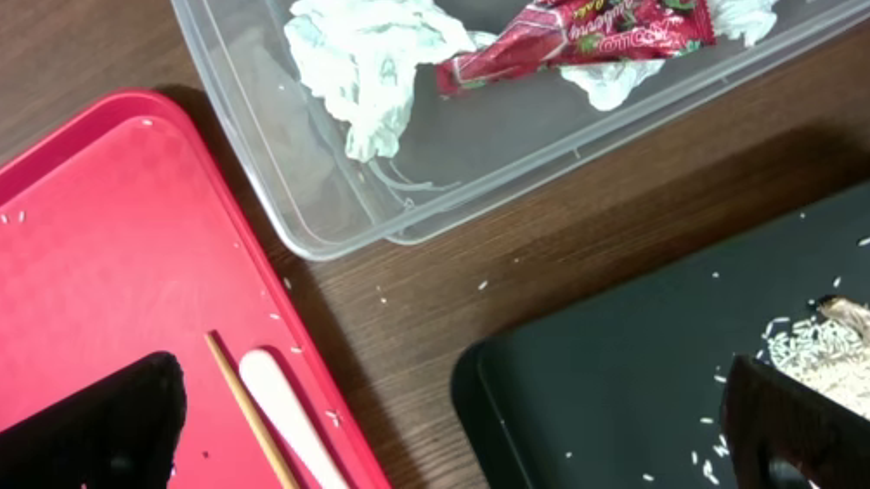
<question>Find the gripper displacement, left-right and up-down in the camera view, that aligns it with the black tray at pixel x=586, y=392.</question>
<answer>Adjust 0.070 meters to the right and 0.158 meters down.</answer>
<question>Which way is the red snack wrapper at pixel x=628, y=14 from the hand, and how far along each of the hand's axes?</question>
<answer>It needs 0.083 meters to the right, 0.029 meters up and 0.207 meters forward.</answer>
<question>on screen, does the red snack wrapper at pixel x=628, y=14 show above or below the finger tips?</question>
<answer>The red snack wrapper at pixel x=628, y=14 appears above the finger tips in the picture.</answer>
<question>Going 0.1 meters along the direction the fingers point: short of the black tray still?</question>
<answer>Yes.</answer>
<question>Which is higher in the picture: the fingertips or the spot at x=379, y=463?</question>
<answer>In the picture, the fingertips appear higher than the spot at x=379, y=463.</answer>
